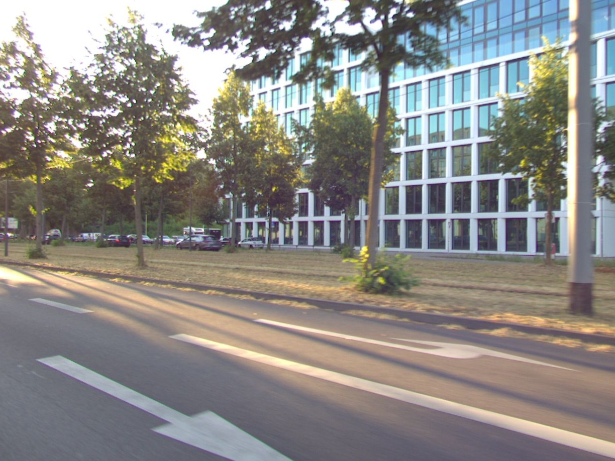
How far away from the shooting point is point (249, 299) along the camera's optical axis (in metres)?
10.5

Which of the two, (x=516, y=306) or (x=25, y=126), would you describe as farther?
(x=25, y=126)

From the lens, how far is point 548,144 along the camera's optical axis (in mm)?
19079

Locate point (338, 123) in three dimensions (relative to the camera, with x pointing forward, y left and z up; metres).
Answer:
(25.03, -1.62, 5.21)

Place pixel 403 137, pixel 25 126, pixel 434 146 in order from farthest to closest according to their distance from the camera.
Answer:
pixel 434 146 → pixel 403 137 → pixel 25 126

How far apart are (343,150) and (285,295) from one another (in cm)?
1702

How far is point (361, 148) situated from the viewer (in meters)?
25.7

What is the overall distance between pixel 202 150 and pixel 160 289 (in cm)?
2166

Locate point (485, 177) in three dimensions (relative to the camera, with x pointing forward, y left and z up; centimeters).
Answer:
(4428, -1615, 472)

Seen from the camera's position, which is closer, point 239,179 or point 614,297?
point 614,297

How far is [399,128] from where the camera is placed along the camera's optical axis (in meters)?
25.2

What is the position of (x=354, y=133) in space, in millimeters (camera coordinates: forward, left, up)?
(24859, -2378, 4686)

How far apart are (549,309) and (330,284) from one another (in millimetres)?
5775

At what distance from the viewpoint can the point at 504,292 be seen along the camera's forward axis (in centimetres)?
1103

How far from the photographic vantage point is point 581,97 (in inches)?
278

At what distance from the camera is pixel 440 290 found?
11520 mm

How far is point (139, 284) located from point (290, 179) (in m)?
33.3

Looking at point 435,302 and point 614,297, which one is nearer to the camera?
point 435,302

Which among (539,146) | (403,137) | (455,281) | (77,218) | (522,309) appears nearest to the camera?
(522,309)

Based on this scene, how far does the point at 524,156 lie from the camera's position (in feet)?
55.6

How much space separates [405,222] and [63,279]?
3901 centimetres

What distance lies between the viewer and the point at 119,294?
39.4 feet

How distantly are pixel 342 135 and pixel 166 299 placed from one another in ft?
52.7
